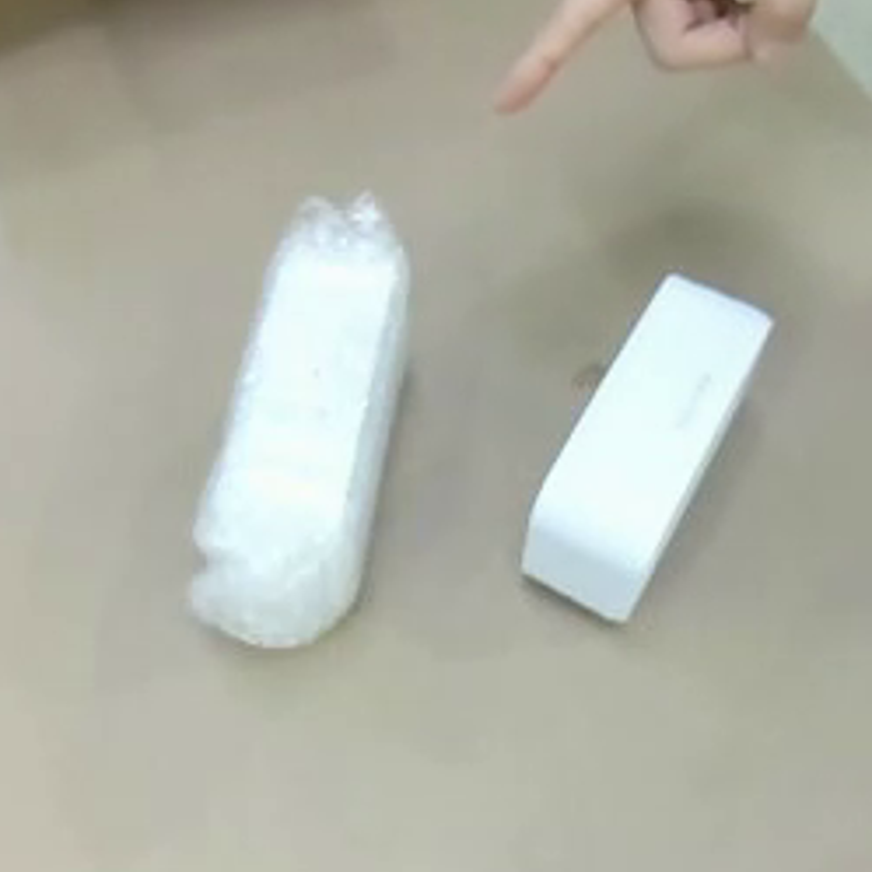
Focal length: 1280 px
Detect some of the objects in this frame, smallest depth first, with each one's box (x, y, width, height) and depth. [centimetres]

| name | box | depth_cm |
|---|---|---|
| bubble wrapped package | [189, 196, 221, 452] | 43.5 |
| white box | [522, 277, 248, 346] | 45.9 |

